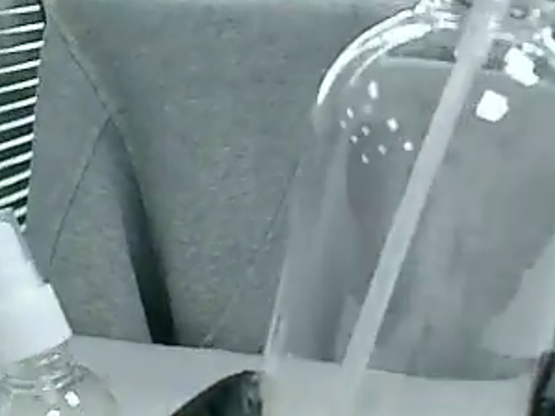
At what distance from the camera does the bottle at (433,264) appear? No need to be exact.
I'd estimate 0.11 meters.
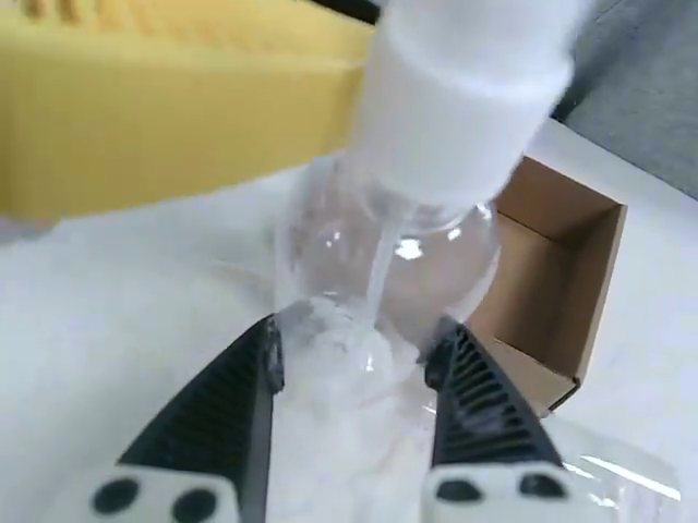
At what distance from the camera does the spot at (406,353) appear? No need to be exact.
I'd estimate 0.13 meters.
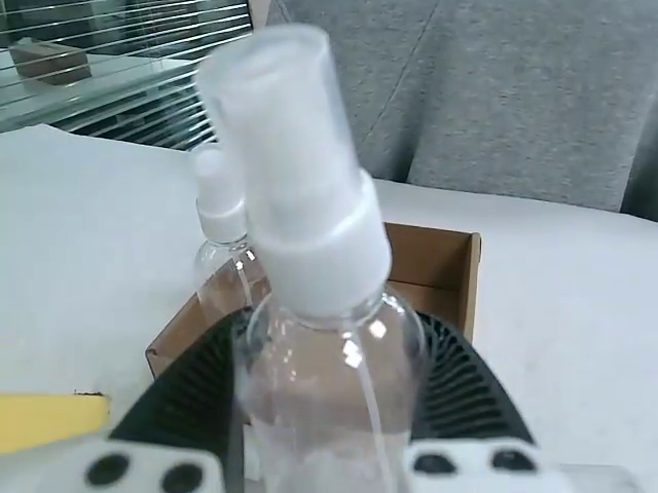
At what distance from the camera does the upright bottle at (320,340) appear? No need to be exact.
I'd estimate 0.09 meters.
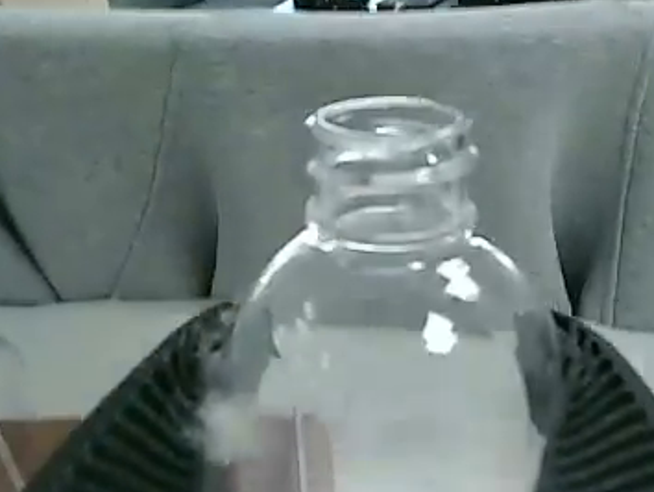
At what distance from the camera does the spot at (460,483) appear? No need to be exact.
I'd estimate 0.10 meters.
